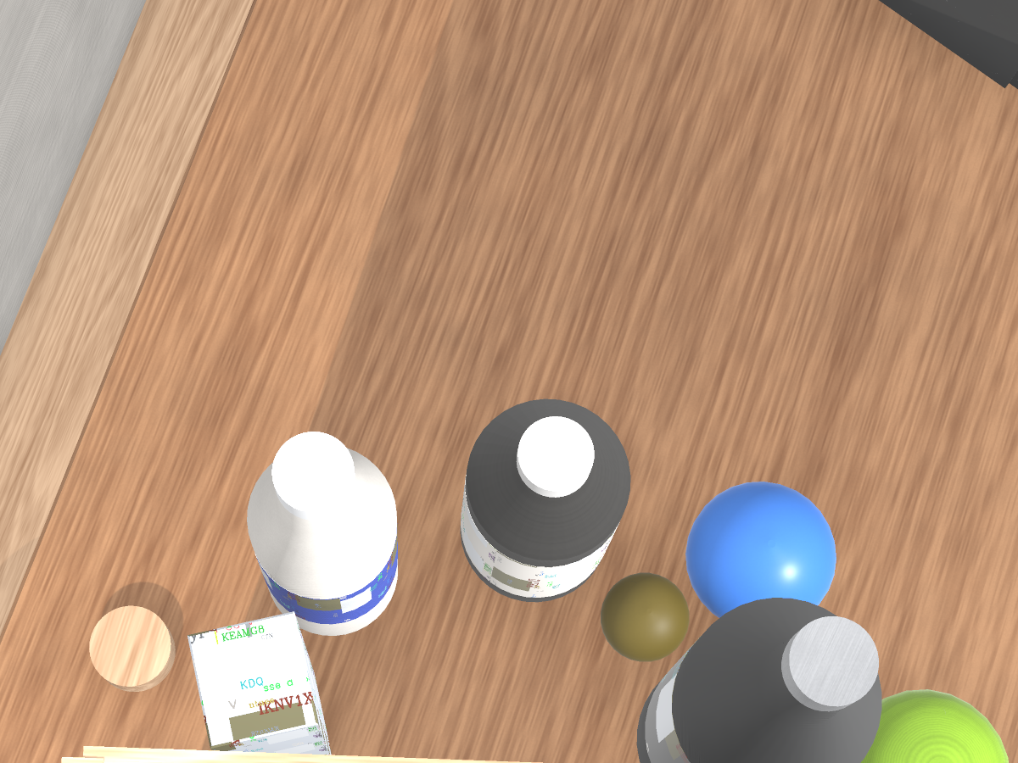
Find the depth of the bottle near (542, 498).

38.1 inches.

Find the depth of the ball near (759, 548).

41.5 inches.

Find the depth of the spot at pixel (394, 474).

44.2 inches.

Find the depth of the spot at pixel (728, 598).

41.8 inches.

Find the depth of the spot at pixel (266, 507).

37.4 inches.

Find the depth of the spot at pixel (398, 207).

45.3 inches.

From this vantage point, how far off is the spot at pixel (885, 420)?

44.8 inches.

